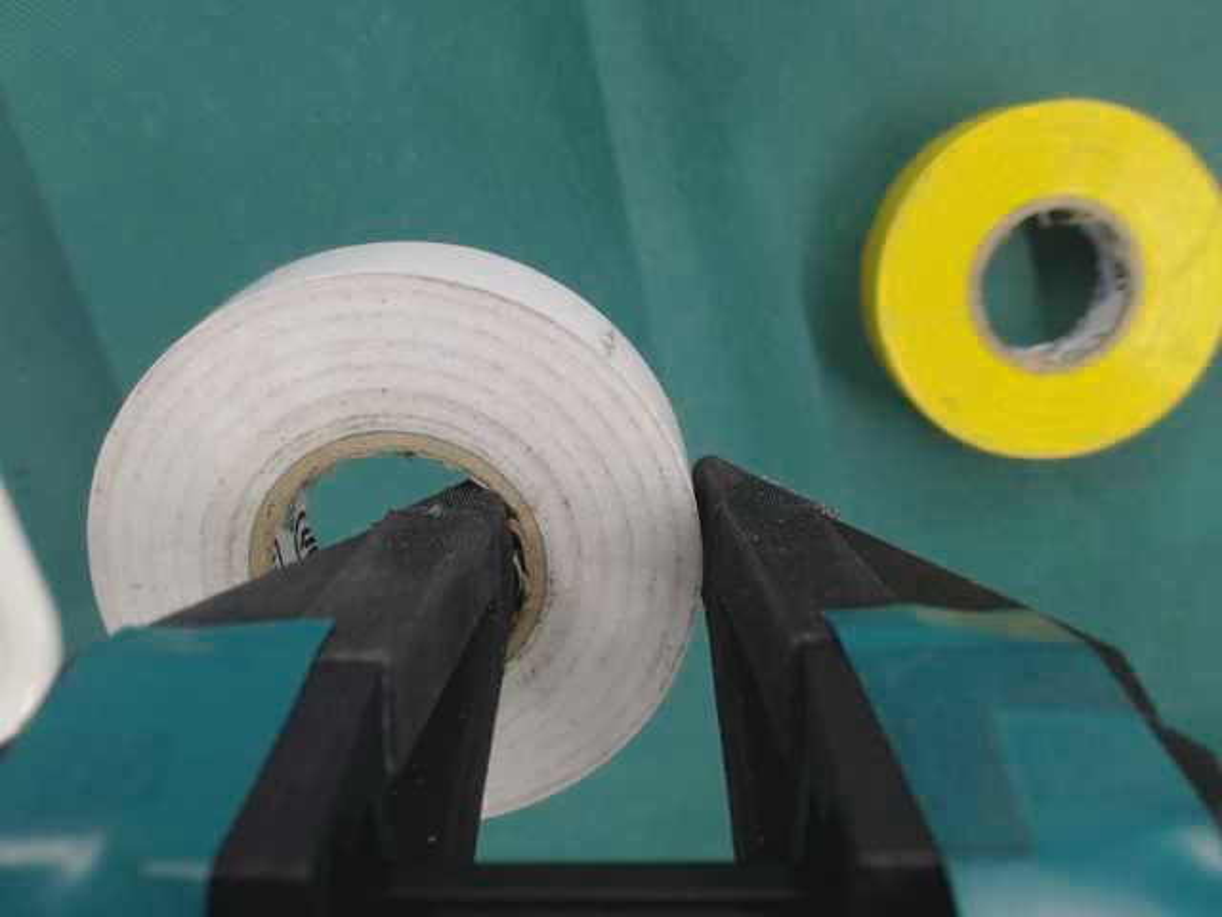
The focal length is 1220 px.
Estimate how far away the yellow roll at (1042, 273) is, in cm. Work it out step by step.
True size ≈ 7.4 cm
Endpoints: (1042, 104), (1042, 457)
Size in the image = 457 - 104 = 353 px
Distance from the camera = focal length * true size / size in the image = 1220 * 7.4 / 353 = 25.6 cm
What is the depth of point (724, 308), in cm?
27.4
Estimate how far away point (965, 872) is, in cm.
6.8
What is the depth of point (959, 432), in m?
0.261
